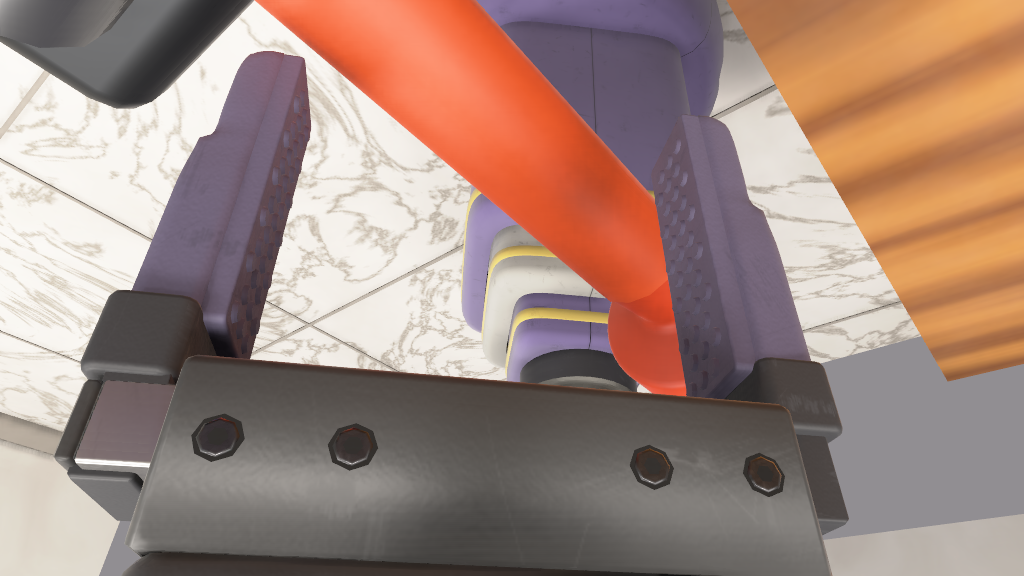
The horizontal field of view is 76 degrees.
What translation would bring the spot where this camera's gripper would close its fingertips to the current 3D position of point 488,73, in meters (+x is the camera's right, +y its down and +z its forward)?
(-0.001, -0.008, -0.004)

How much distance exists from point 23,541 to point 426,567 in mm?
3034

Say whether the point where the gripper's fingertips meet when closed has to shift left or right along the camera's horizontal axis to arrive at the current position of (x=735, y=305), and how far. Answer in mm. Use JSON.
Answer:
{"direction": "right", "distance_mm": 37}

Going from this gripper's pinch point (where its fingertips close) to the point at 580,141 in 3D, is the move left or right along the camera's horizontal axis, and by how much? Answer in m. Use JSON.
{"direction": "right", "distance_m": 0.018}

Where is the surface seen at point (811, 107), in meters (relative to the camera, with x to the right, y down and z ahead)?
(0.106, -0.064, 0.232)

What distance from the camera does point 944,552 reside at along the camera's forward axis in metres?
2.947

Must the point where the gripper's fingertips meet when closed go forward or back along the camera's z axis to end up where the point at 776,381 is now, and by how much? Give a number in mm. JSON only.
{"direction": "back", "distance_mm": 36}

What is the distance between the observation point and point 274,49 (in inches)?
43.47

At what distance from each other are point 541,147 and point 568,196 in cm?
1.4

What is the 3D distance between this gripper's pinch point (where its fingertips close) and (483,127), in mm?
3

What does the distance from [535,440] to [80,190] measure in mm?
1655

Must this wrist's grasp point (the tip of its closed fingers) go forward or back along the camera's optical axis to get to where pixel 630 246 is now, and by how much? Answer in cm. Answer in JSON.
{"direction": "forward", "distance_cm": 3.0}

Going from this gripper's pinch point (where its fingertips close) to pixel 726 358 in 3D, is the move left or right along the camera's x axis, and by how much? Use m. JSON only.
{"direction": "right", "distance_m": 0.035}

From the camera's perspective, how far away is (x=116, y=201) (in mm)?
1438

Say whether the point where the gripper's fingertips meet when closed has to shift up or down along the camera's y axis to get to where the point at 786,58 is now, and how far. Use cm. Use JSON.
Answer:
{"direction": "up", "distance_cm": 4.3}

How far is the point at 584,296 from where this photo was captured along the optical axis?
2.141 feet

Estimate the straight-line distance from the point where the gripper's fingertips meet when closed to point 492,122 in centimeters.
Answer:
0.1

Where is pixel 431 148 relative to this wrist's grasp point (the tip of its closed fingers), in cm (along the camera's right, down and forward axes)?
(-1.3, 0.4, 0.8)

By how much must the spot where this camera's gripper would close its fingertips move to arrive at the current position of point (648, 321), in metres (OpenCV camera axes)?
(0.043, 0.042, 0.062)

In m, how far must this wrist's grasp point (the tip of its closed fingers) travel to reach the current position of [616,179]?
0.037
